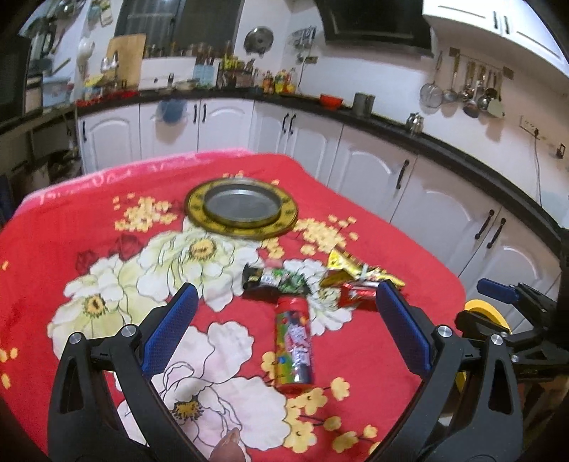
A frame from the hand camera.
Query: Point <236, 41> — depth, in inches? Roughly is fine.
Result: 58 in
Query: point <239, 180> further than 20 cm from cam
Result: yes
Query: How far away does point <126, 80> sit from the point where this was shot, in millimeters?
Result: 1093 mm
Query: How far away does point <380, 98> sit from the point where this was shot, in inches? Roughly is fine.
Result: 48 in
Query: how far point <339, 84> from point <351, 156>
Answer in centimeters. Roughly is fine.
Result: 92 cm
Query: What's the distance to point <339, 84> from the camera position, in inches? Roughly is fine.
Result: 56 in
